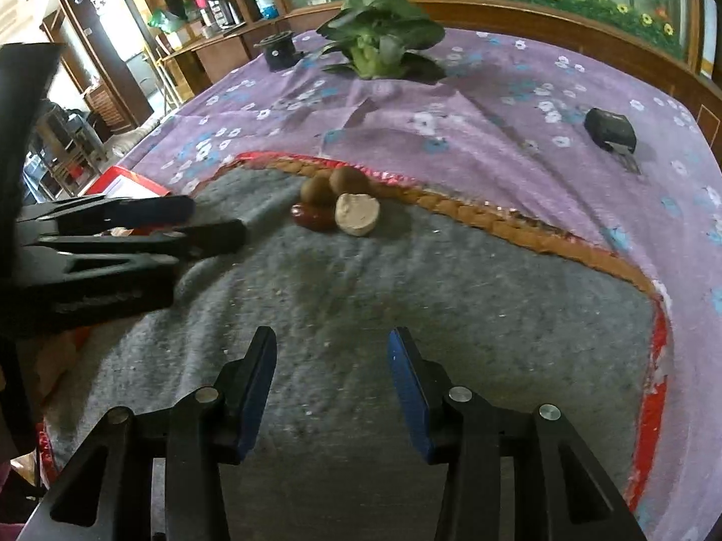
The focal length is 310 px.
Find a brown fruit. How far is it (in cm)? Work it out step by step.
Position in the image: (317, 219)
Edges: (292, 214), (335, 220)
Size in the image = √((335 − 292)² + (220 − 214)²) = 43 px
Real size ≈ 3.0 cm
Depth = focal length × real size ÷ size in the image = 310 × 3.0 ÷ 43 = 21.6 cm
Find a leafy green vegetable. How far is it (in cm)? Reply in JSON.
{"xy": [376, 31], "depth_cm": 28.2}
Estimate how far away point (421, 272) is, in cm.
17.1
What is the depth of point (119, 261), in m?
0.091
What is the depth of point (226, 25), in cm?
134.6
